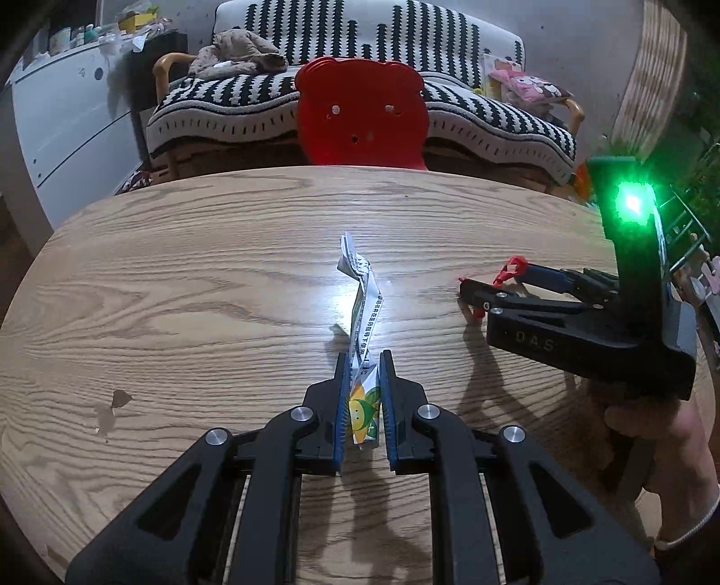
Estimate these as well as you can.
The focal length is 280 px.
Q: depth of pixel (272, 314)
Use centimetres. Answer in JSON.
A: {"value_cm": 17.9}
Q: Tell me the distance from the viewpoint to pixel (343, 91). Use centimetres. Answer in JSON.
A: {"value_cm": 47.0}
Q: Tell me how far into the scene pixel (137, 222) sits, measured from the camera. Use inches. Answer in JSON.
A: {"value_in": 8.9}
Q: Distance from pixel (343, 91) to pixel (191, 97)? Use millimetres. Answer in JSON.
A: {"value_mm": 534}
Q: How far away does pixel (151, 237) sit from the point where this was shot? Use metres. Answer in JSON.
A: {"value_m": 0.214}
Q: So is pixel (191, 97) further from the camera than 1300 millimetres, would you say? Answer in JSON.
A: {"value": false}
